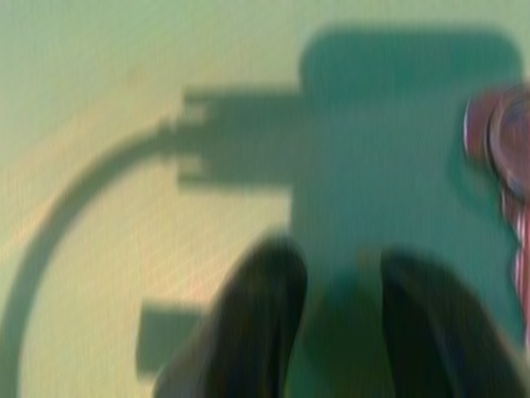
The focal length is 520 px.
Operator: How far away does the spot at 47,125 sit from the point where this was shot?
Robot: The camera sees the spot at 47,125 at a depth of 0.130 metres.
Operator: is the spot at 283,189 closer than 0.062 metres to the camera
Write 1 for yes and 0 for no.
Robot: 0
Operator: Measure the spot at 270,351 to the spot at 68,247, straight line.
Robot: The spot at 68,247 lies at a distance from the spot at 270,351 of about 0.072 metres.
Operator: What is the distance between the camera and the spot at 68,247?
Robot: From the viewpoint of this photo, the spot at 68,247 is 0.122 metres away.
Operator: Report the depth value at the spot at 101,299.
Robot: Along the camera's viewing axis, the spot at 101,299 is 0.118 metres out.
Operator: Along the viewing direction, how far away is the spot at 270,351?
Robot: Looking through the camera, the spot at 270,351 is about 0.069 metres away.
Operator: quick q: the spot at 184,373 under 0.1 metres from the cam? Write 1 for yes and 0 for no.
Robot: 1
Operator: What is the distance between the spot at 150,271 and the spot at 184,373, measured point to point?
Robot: distance from the spot at 150,271 to the spot at 184,373 is roughly 0.052 metres
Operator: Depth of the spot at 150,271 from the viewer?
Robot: From where the picture was taken, the spot at 150,271 is about 0.117 metres away.
